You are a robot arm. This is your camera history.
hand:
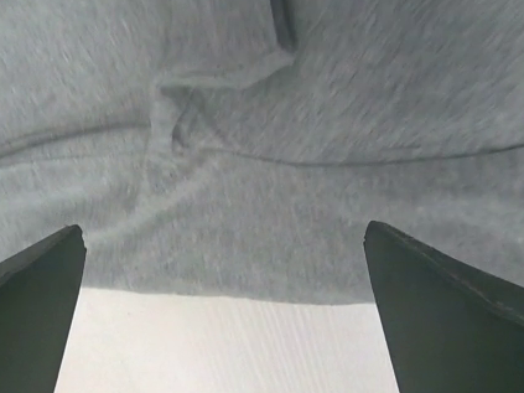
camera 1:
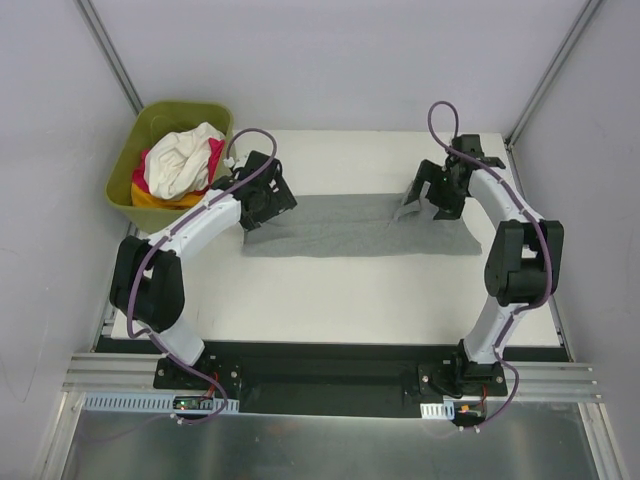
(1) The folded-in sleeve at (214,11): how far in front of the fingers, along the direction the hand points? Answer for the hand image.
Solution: 4.0 inches from the fingertips.
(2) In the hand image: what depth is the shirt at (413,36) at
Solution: I'd estimate 7.0 inches.
